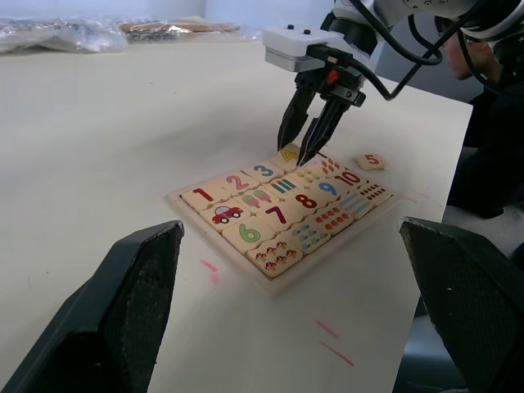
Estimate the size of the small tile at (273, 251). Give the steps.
True size ≈ 2.7 cm
Endpoints: (266, 241), (285, 270)
Apparent size = sqrt((285 - 266)^2 + (270 - 241)^2) = 35 px
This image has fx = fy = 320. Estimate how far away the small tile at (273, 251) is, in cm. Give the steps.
Depth = focal length * true size / apparent size = 320 * 2.7 / 35 = 24.7 cm
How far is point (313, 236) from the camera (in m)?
0.259
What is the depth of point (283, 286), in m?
0.218
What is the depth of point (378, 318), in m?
0.210
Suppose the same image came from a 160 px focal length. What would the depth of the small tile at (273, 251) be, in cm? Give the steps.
Depth = focal length * true size / apparent size = 160 * 2.7 / 35 = 12.3 cm
